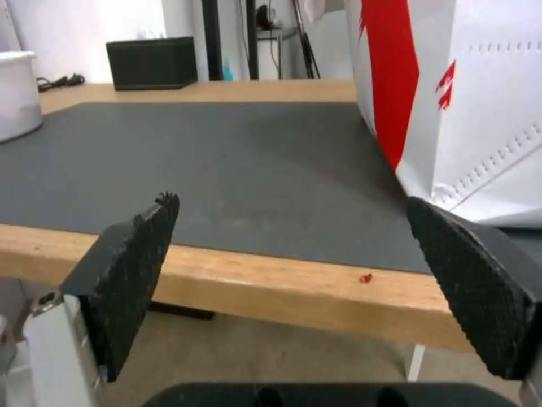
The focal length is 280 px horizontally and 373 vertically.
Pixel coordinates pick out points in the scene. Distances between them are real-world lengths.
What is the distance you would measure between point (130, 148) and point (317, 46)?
2.712 m

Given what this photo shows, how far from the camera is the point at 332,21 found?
2661mm

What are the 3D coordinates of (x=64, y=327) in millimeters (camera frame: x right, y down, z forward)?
(-49, 22, 64)

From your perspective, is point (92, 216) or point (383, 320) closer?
point (383, 320)

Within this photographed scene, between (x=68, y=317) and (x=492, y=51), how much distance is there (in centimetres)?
23.0

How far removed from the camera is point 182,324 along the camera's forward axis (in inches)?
48.09

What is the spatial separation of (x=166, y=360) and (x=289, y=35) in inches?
73.26

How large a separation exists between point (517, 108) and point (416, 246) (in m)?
0.090

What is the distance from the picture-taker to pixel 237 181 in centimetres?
30.2

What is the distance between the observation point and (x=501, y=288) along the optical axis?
0.075m

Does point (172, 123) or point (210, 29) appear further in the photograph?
point (210, 29)

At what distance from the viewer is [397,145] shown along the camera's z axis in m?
0.226

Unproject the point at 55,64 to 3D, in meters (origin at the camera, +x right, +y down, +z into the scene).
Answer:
(-0.733, -0.358, 0.922)

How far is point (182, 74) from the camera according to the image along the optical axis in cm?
75.0

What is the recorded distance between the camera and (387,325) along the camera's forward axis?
0.571 feet

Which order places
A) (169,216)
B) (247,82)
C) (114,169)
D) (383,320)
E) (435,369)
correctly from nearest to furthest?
(169,216)
(383,320)
(114,169)
(247,82)
(435,369)

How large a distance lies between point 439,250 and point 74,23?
1111 mm

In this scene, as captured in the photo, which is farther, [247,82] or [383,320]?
[247,82]

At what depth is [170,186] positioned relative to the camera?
30.4 centimetres

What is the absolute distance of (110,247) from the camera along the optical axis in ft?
0.286

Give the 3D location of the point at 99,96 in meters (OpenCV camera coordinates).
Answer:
(-0.462, -0.218, 0.729)

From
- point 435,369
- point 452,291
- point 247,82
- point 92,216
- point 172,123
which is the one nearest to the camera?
point 452,291

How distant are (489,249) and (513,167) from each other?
0.145 metres
